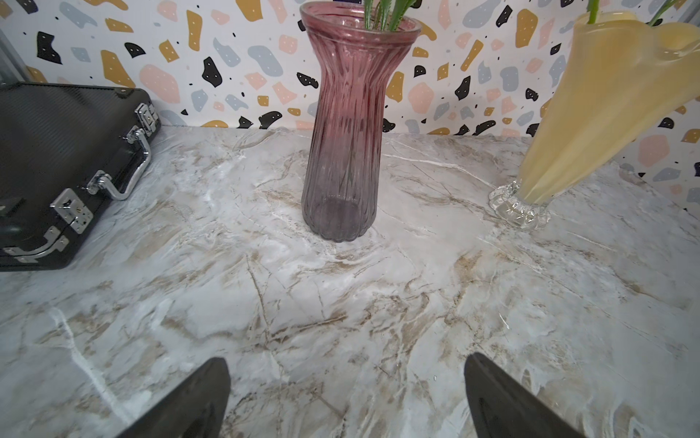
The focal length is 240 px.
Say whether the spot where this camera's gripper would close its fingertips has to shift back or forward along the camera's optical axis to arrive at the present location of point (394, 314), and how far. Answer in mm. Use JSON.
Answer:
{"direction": "forward", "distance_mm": 171}

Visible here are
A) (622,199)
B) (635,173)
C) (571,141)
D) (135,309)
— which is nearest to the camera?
(135,309)

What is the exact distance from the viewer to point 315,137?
25.8 cm

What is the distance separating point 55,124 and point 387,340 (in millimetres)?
485

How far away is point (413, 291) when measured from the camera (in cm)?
28.6

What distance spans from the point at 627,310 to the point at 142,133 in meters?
0.69

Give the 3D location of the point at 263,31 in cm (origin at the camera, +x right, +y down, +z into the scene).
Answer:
(-13.3, -29.8, 39.8)

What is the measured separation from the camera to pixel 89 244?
282 mm

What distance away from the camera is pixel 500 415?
7.4cm

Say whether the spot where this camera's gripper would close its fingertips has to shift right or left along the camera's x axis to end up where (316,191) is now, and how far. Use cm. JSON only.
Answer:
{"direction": "left", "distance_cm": 3.4}

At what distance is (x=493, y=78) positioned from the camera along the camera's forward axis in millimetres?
518

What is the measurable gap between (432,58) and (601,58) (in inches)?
11.63

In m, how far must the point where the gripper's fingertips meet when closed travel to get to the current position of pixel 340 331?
0.16

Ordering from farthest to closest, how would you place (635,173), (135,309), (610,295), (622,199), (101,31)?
(635,173), (622,199), (101,31), (610,295), (135,309)

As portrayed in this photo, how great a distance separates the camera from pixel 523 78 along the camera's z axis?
527 mm

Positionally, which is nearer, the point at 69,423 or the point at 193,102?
the point at 69,423

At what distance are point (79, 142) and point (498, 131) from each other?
0.78 meters

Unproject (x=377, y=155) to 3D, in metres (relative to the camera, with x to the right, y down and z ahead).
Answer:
(0.034, -0.072, 0.264)

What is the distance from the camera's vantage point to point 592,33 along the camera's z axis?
0.751 feet

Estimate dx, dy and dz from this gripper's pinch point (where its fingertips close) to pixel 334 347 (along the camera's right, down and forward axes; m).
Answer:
(-0.011, 0.058, 0.144)

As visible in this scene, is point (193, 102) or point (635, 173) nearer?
point (193, 102)

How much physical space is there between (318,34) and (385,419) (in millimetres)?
291

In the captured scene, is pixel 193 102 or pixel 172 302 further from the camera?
pixel 193 102

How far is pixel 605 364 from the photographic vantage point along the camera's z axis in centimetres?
25.6

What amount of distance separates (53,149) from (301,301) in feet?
1.11

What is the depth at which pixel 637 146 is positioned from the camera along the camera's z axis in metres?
0.56

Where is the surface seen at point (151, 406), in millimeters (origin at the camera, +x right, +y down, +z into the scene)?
(-156, 134, 196)
